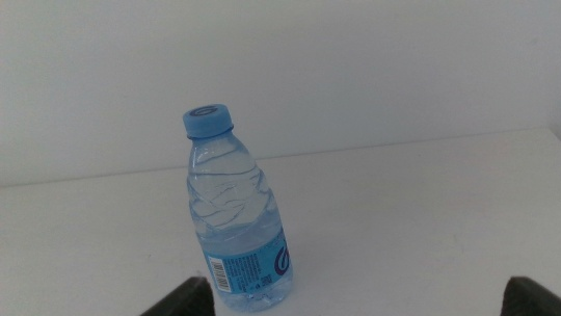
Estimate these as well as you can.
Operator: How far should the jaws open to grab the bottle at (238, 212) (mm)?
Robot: Approximately 62 mm.
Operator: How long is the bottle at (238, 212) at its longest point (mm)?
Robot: Approximately 167 mm.
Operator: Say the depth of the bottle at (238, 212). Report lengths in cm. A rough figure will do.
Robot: Approximately 34 cm.
